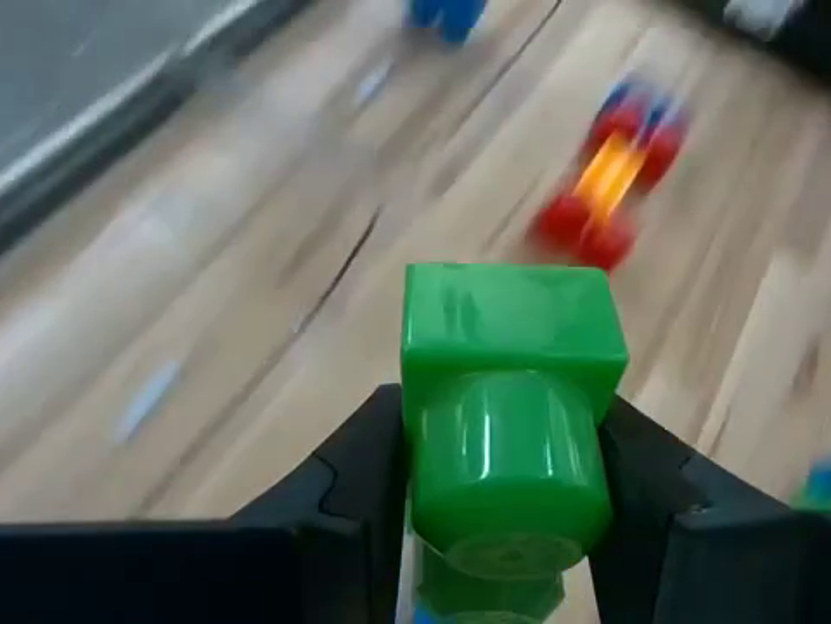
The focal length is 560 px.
Estimate the physical length of the green block @ column 516, row 357 from the picture.
Answer:
~4.8 cm
In this image, is the green block @ column 516, row 357 narrower than 1.2 cm? (yes/no)
Answer:
no
The green block @ column 516, row 357 — depth?
Answer:
~8.1 cm
